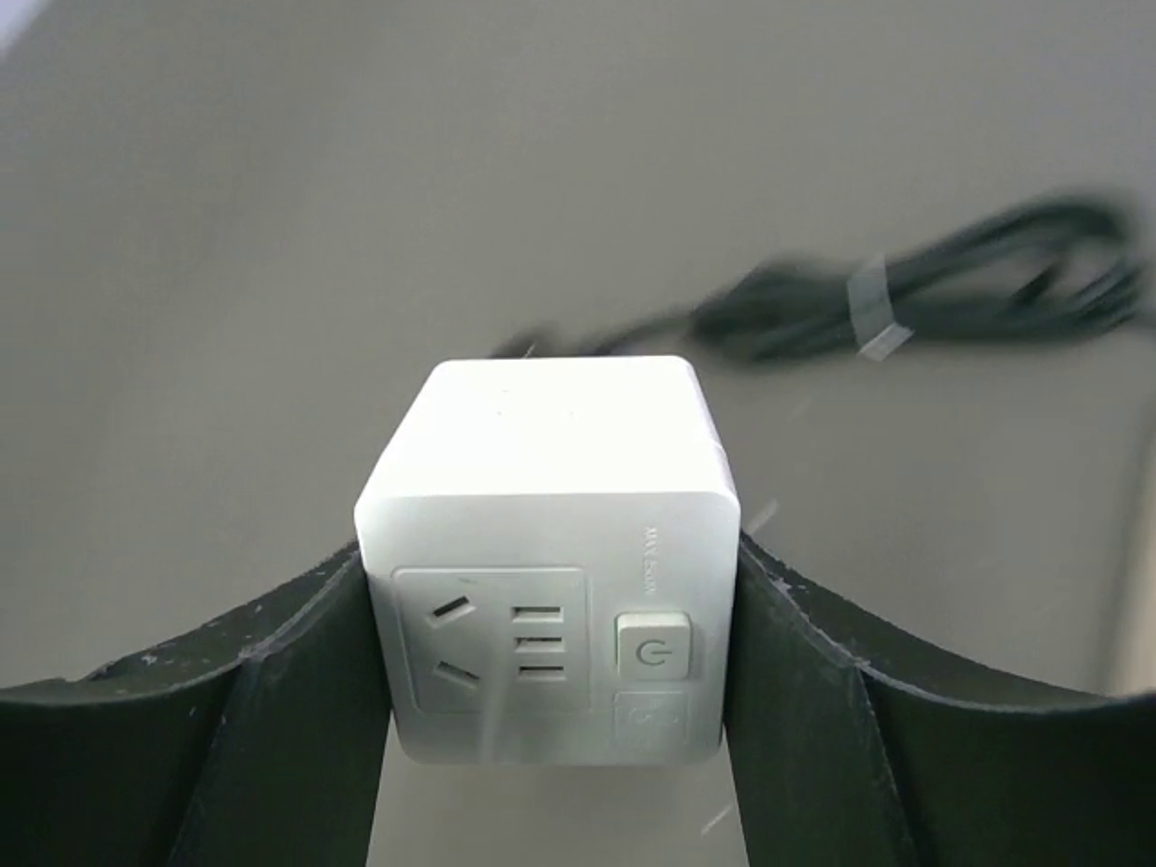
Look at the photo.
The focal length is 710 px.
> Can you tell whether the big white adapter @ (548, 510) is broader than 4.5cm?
Yes.
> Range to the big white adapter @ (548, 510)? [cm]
10.5cm.
